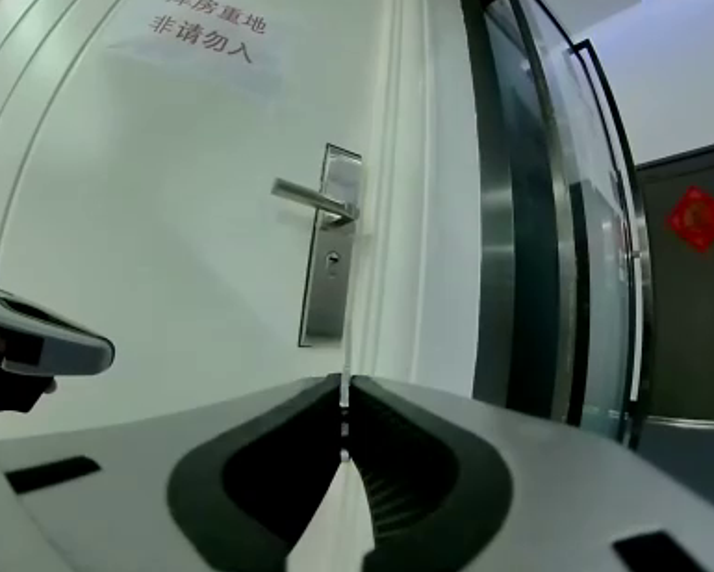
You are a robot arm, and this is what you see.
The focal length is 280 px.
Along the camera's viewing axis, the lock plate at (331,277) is 43.0 cm out.
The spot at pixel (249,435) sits 6.8 cm from the camera.
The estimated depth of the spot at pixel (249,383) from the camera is 37.7 cm.
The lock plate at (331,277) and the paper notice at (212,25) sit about 47.1 cm from each other.
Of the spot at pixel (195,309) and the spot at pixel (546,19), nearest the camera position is the spot at pixel (195,309).
